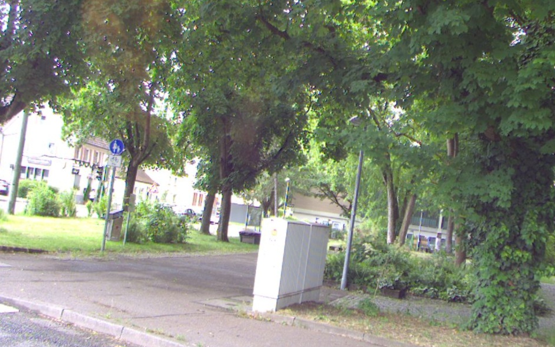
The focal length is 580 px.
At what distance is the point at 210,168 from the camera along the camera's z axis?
2768cm

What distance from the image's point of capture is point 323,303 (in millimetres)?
10403

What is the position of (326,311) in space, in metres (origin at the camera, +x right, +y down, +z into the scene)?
(0.74, 2.02, 8.69)

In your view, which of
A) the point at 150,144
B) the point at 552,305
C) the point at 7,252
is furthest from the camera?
the point at 150,144

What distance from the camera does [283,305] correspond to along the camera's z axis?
334 inches

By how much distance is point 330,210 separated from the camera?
235 ft

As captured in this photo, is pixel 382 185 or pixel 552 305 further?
pixel 382 185

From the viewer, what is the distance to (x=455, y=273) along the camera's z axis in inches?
718

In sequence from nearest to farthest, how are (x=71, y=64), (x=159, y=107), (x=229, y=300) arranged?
(x=229, y=300) < (x=71, y=64) < (x=159, y=107)

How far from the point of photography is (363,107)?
1118cm

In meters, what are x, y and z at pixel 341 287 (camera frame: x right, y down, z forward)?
(1.60, 2.71, 14.19)

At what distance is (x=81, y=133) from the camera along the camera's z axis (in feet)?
88.3

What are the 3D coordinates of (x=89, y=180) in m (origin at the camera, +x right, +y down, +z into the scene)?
(-19.97, 0.73, 63.71)

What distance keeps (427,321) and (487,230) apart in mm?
1871

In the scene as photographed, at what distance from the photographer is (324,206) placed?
236 ft

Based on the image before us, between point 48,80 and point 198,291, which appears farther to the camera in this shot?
point 48,80

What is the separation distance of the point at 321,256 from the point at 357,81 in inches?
116

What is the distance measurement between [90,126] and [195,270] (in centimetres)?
1420

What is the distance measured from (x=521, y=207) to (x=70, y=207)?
94.7 ft

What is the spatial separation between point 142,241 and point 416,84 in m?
14.7

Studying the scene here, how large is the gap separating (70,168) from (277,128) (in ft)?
131

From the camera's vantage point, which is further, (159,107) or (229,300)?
(159,107)

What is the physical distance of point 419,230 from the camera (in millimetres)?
67860
